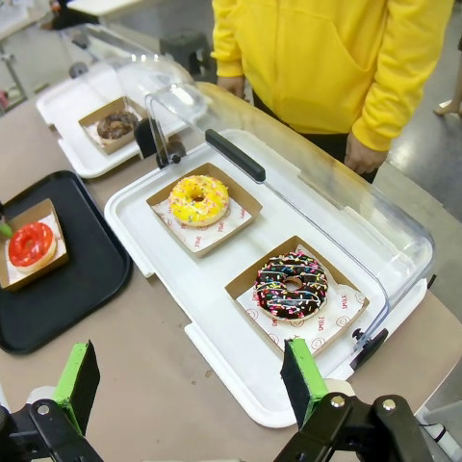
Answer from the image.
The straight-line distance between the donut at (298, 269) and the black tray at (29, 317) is 41.6 cm.
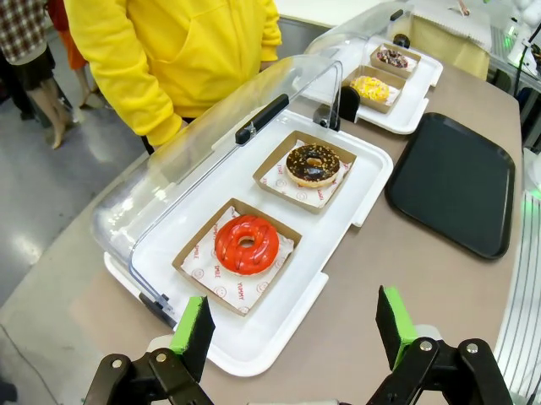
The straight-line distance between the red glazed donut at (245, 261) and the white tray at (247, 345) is 11.4 cm.
